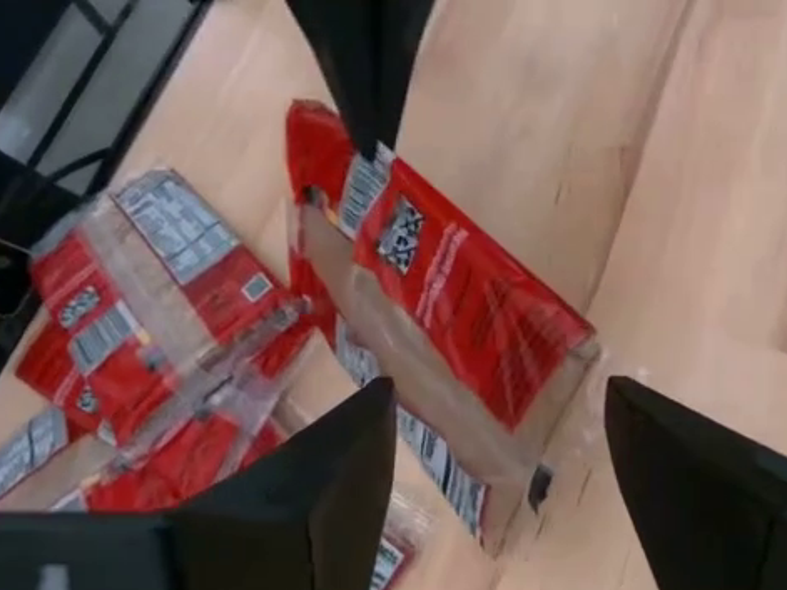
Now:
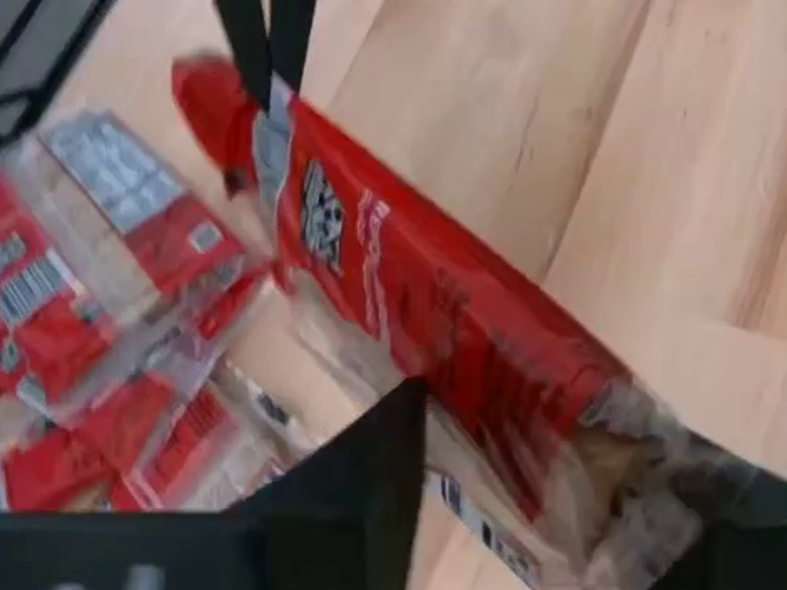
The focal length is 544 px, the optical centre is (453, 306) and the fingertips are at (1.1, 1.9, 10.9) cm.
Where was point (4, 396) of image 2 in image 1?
[87, 436]
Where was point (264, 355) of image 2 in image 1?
[320, 393]
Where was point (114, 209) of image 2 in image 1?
[175, 262]
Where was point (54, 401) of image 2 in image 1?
[123, 442]
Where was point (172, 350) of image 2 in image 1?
[236, 389]
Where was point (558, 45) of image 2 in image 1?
[590, 86]
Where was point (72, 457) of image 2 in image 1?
[148, 490]
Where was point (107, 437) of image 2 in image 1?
[179, 471]
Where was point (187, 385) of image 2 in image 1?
[252, 421]
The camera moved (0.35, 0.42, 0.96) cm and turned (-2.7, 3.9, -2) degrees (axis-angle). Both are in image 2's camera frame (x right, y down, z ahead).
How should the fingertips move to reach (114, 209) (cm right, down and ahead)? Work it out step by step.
Same point in image 1: (175, 262)
Lens distortion: small, but the shift is too small to rely on once the turn is undone
Depth by eye ≈ 26.4 cm
Right of the camera = (x - centre x) · depth / focal length = (114 - 453) · 26.4 / 544 = -16.5 cm
Down from the camera = (y - centre y) · depth / focal length = (209 - 306) · 26.4 / 544 = -4.7 cm
Offset = (right, down, depth) - fingertips = (-16.5, -4.7, 26.4) - (1.1, 1.9, 10.9) = (-17.6, -6.6, 15.5) cm
Between the fingers? no
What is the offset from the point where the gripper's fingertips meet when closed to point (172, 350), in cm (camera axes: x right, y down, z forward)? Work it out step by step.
Same point in image 1: (236, 389)
Lens distortion: small
Corrected for the turn = (236, 389) rotated by (2.7, -3.9, 2) degrees = (191, 357)
Parallax in x = 191 - 172 = 19 px
Pixels from centre = 191 - 453 = -262 px
Depth = (focal length · move right - pixels from centre · move ahead) / parallax = (544 · 0.35 - (-262) · 0.96) / 19 = (190.4 - (-251.52)) / 19 = 441.92 / 19 = 23.3 cm
Right of the camera = (x - centre x) · depth / focal length = (172 - 453) · 23.3 / 544 = -12.0 cm
Down from the camera = (y - centre y) · depth / focal length = (350 - 306) · 23.3 / 544 = 1.9 cm
Offset = (right, down, depth) - fingertips = (-12.0, 1.9, 23.3) - (1.1, 1.9, 10.9) = (-13.1, 0.0, 12.4) cm
Between the fingers? no
